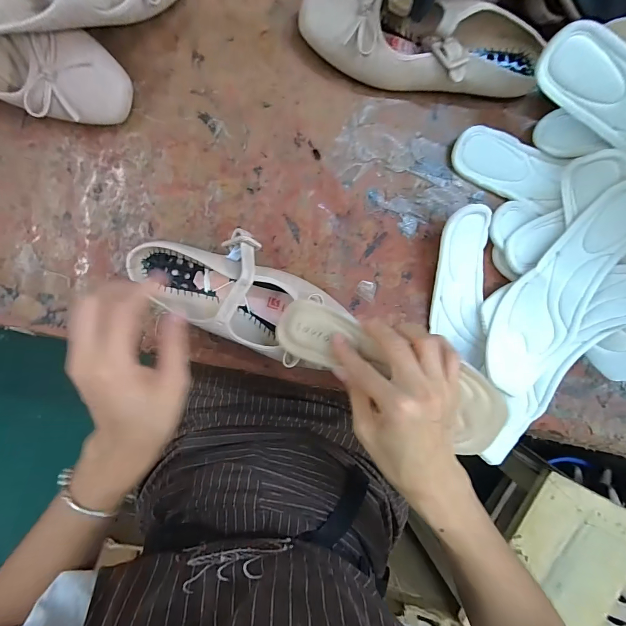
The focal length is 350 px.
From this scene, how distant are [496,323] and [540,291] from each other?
2.03 inches

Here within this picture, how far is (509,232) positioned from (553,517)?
1.889 feet

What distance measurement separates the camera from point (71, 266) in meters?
0.36

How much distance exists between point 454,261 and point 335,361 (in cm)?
17.1

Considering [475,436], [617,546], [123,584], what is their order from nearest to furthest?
[123,584] → [475,436] → [617,546]

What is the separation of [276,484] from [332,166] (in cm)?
33.5

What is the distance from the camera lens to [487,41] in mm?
357

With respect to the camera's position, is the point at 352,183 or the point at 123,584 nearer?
the point at 123,584

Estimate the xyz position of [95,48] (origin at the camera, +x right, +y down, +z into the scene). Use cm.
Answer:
(-19.8, -24.0, 30.6)

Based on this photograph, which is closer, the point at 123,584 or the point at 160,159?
the point at 123,584

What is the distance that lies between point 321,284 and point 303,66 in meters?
0.23

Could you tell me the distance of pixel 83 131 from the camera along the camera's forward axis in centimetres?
34.4

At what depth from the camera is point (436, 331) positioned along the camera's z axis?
1.287 feet

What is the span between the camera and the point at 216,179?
36.1 centimetres

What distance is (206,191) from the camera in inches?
14.21

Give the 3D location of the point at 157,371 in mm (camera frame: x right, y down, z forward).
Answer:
(-114, 42, 251)

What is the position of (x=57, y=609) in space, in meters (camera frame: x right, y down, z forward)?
(-0.165, 0.191, 0.223)

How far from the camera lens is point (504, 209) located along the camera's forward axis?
14.80 inches

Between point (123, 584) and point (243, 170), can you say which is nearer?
point (123, 584)

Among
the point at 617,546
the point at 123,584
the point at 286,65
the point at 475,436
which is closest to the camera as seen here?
the point at 123,584

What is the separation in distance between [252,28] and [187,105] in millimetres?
100

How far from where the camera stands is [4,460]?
129.4cm

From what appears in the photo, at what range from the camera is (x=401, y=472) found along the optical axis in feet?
0.88
